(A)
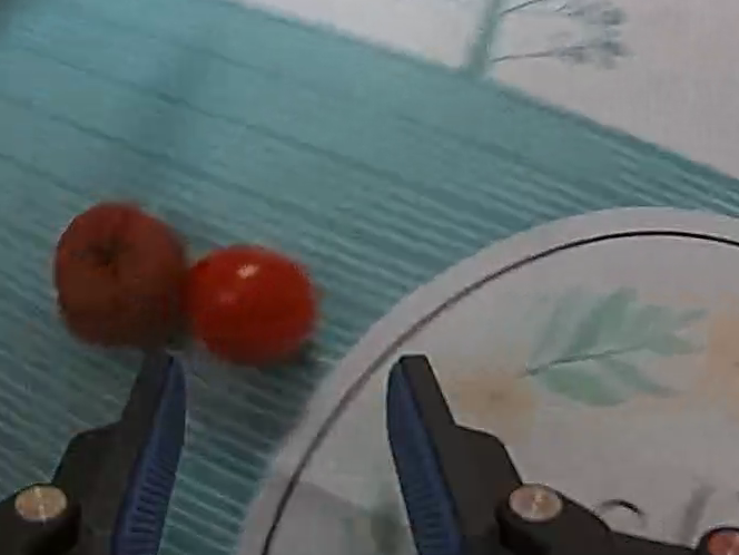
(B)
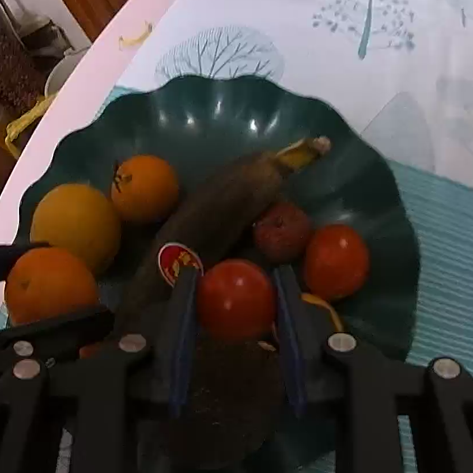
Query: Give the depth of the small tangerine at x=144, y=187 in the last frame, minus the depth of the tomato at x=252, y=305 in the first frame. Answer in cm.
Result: 4.6 cm
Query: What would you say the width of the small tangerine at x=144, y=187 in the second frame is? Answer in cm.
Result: 3.8 cm
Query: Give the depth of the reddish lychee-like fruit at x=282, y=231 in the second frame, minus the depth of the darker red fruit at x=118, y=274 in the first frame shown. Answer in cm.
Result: 2.6 cm
